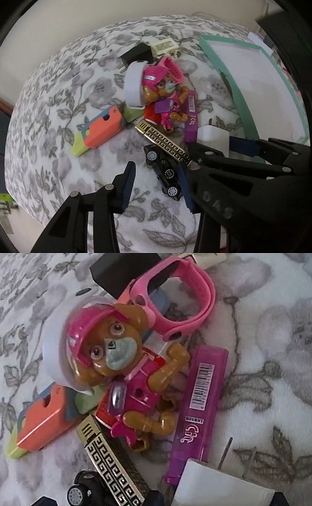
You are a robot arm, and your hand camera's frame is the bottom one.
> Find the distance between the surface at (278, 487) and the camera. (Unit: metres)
0.108
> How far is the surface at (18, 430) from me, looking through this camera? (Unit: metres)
0.200
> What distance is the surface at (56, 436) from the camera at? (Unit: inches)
7.5
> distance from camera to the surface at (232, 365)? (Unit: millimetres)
145
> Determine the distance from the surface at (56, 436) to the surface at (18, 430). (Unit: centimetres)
4.3
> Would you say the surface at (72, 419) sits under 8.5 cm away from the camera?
No
